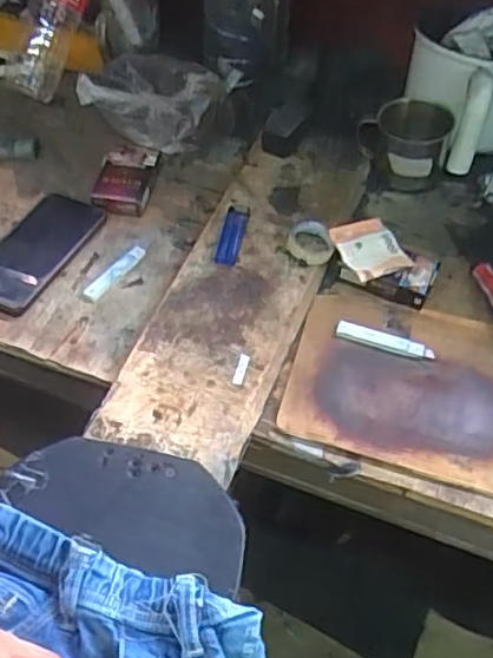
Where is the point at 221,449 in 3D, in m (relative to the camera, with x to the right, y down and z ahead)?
(-0.021, 0.099, 0.562)

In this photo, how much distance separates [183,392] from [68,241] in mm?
217

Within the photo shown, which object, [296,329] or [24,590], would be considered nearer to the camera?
[24,590]

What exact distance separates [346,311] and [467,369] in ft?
0.412

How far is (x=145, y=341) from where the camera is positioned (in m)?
0.623

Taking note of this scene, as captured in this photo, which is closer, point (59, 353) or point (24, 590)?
point (24, 590)

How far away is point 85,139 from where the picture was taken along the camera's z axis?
2.672ft

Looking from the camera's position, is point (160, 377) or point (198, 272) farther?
point (198, 272)

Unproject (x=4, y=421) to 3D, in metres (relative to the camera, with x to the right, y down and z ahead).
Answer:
(-0.494, 0.189, 1.383)

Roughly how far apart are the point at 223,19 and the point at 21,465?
0.552 m

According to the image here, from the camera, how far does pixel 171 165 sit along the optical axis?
80.6 cm

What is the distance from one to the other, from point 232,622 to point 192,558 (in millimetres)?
57

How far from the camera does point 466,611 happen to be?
1.211m

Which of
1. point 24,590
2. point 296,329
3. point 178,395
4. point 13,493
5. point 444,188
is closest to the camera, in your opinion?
point 24,590

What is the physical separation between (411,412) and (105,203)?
0.386 meters

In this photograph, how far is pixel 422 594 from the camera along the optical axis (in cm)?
122.5

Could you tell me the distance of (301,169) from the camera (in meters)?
0.777

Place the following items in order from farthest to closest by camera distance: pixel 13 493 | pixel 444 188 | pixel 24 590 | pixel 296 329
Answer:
1. pixel 444 188
2. pixel 296 329
3. pixel 13 493
4. pixel 24 590

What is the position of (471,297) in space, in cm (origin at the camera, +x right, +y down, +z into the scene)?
(22.7, -3.2, 69.8)

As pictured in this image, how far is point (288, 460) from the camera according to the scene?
24.67 inches

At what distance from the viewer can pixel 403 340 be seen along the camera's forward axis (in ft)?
2.132

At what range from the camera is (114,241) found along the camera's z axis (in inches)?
28.79

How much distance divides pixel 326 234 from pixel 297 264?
4.6 cm
